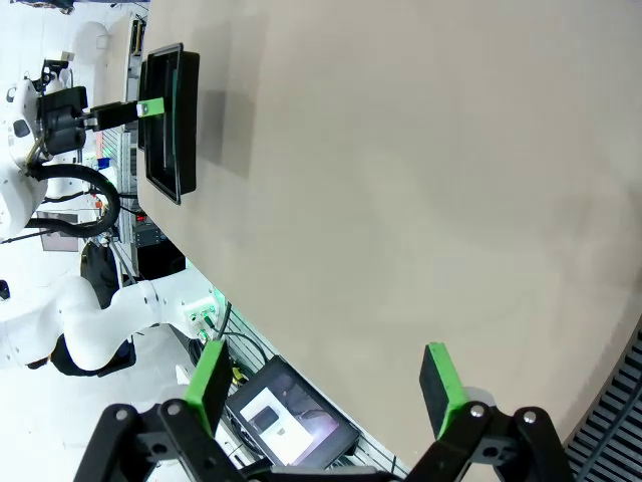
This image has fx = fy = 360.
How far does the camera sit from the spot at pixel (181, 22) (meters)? 0.507 meters
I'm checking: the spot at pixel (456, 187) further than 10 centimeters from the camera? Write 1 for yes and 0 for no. 1
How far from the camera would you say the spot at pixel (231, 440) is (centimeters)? 94.1 centimeters
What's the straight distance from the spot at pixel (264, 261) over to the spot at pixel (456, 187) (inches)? 10.2 inches
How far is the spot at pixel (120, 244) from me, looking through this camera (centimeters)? 193.8 centimeters
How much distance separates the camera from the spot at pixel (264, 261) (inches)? 16.8 inches
